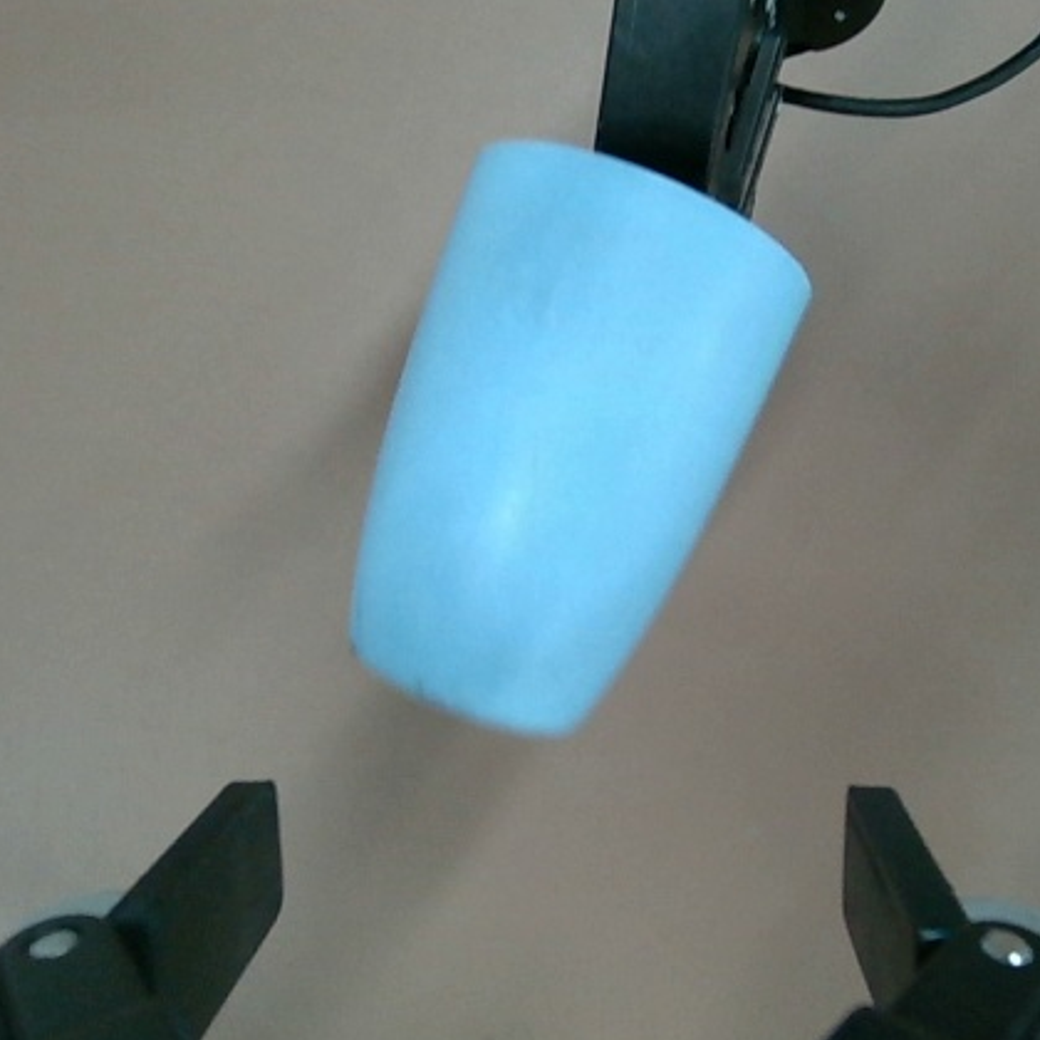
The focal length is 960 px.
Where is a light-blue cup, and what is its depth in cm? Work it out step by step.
Pixel: (605, 333)
Opposite edges: (444, 707), (664, 179)
Size in pixels = √((664 − 444)² + (707 − 179)²) = 572 px
Physical size ≈ 12.3 cm
Distance from the camera = focal length × physical size ÷ size in pixels = 960 × 12.3 ÷ 572 = 20.6 cm
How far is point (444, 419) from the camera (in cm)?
21.4
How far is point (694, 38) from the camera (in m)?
0.24
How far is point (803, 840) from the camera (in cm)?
57.2
